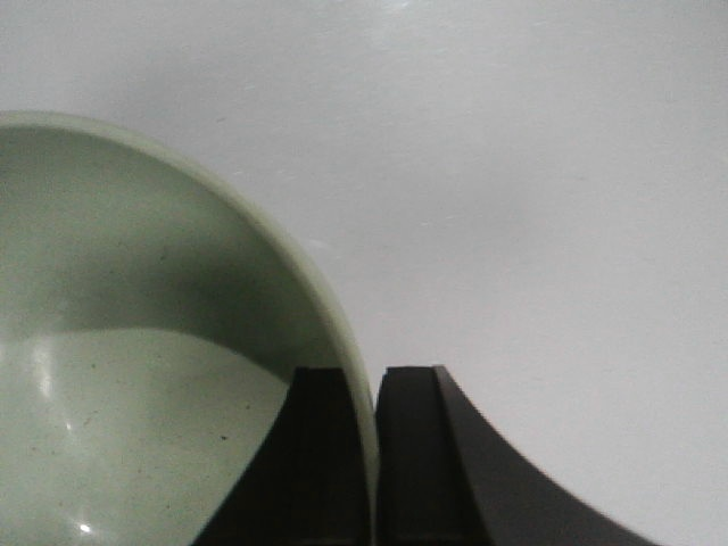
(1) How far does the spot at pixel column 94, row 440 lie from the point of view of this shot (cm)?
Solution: 15.9 cm
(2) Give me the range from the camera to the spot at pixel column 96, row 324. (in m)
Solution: 0.164 m
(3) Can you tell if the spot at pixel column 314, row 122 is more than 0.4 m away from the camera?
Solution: no
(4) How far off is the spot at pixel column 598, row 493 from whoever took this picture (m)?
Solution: 0.226 m
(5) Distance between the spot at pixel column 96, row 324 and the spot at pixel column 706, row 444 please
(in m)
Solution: 0.230 m
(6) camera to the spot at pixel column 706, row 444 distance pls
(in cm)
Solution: 22.5 cm
